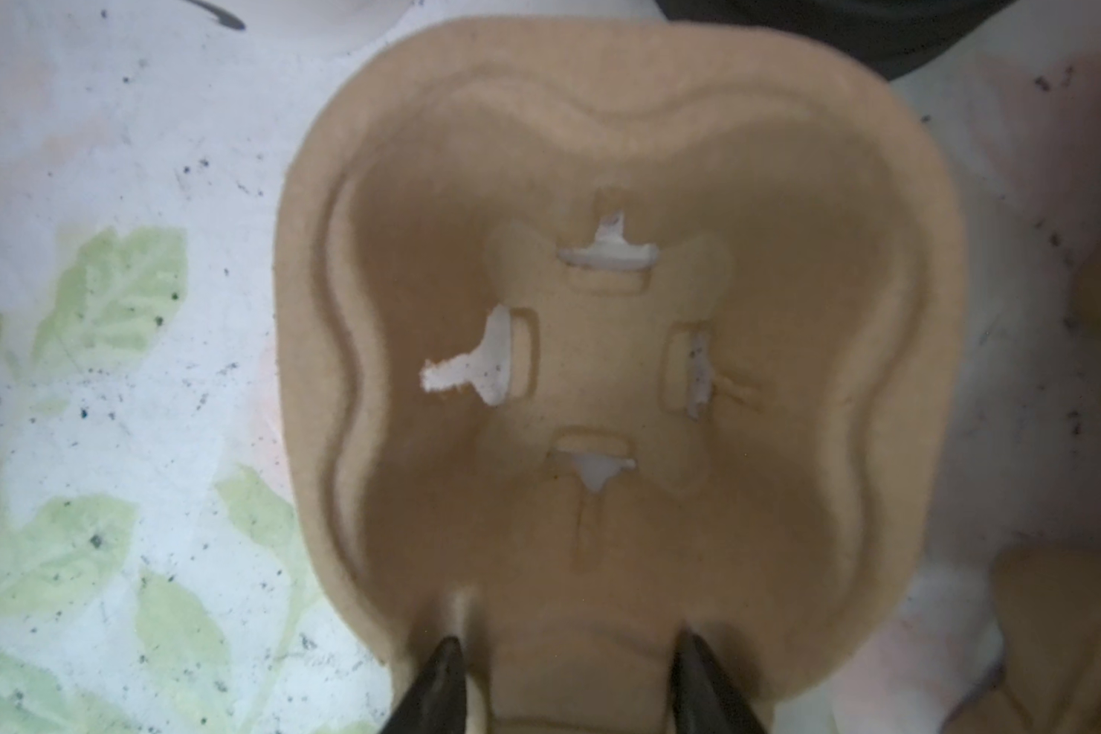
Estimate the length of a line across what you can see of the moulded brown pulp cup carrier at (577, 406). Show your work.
True span ≈ 9.9 cm
Endpoints: (283, 400), (945, 414)
Span in pixels = √((945 - 283)² + (414 - 400)²) = 662 px
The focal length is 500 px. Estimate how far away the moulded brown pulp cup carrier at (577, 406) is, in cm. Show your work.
Distance from the camera = focal length × true span / span in pixels = 500 × 9.9 / 662 = 7.5 cm
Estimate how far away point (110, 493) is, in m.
0.136
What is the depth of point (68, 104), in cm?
12.3
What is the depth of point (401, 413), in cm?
8.6
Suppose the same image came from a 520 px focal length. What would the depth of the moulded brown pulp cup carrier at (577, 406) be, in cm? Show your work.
Distance from the camera = focal length × true span / span in pixels = 520 × 9.9 / 662 = 7.8 cm
